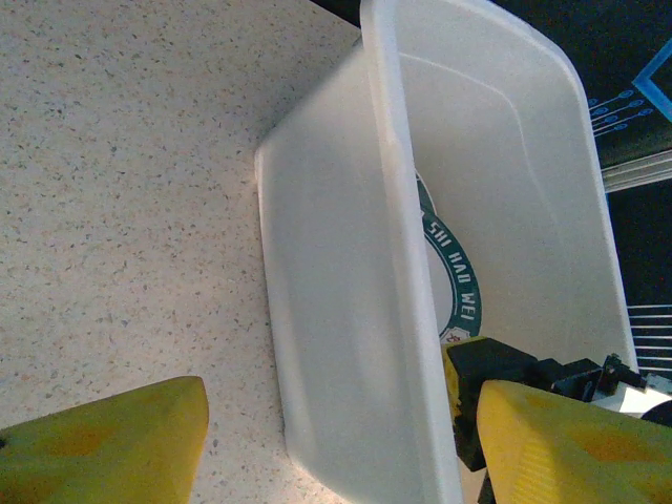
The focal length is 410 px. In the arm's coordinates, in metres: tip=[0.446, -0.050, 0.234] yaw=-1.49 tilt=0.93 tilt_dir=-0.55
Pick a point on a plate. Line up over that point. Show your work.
Plate: at (459, 289)
Spot straight below the gripper: (134, 365)
Offset right in the image ≈ 0.244 m
Offset up in the image ≈ 0.063 m
Image right, in the arm's axes = (cos(yaw), sin(yaw)) = (cos(-1.49), sin(-1.49)) = (0.081, -0.997)
Image up, in the arm's axes = (-sin(yaw), cos(yaw)) = (0.997, 0.081)
Move = offset right × image right + offset up × image up = 0.244 × (0.081, -0.997) + 0.063 × (0.997, 0.081) = (0.083, -0.238) m
Goal = tip + move = (0.446, -0.050) + (0.083, -0.238) = (0.529, -0.288) m
Distance to move = √(0.083² + (-0.238)²) = 0.252 m
Lined up before moving (within 0.02 m)? 0.252 ≥ 0.02, so no
